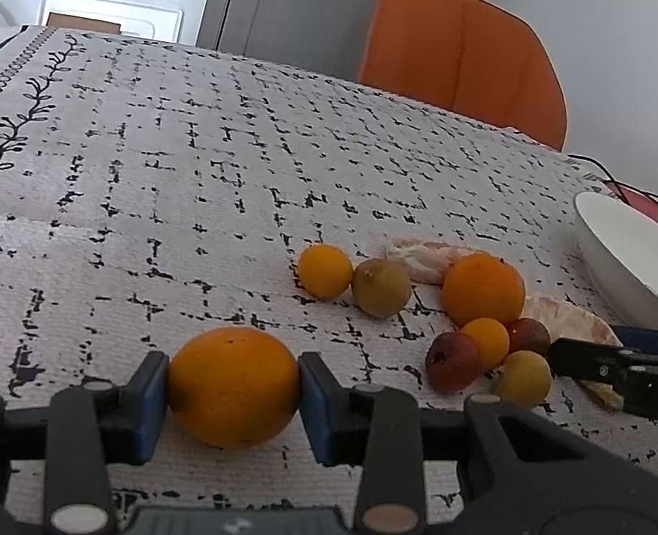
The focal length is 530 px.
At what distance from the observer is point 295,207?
0.29 m

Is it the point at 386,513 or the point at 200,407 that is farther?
the point at 200,407

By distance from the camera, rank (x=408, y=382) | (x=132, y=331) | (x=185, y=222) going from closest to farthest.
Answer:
(x=132, y=331) → (x=408, y=382) → (x=185, y=222)

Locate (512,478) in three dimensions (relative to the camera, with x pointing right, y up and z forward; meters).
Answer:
(0.028, -0.031, 0.071)

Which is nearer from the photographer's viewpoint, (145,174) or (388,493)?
(388,493)

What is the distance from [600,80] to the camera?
1163 mm

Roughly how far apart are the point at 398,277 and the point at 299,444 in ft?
0.31

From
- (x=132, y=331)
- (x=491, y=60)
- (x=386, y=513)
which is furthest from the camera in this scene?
(x=491, y=60)

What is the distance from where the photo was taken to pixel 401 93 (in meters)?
0.79

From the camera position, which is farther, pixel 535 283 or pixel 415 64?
pixel 415 64

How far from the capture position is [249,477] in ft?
0.50

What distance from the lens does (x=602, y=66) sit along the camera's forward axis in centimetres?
115.5

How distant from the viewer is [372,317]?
0.24 m

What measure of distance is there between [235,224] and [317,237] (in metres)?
0.04

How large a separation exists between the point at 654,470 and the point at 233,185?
0.27m

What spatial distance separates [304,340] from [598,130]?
1.24m

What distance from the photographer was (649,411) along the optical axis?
18.3 cm

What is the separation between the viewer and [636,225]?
435 millimetres

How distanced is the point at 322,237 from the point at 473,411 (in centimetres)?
19.1

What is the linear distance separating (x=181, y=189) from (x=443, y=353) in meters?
0.15

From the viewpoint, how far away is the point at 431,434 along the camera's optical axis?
10.0cm

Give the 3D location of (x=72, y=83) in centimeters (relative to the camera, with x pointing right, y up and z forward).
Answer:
(-18.3, 13.4, 33.5)

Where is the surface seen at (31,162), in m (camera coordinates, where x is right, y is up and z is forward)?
(-0.149, 0.052, 0.233)
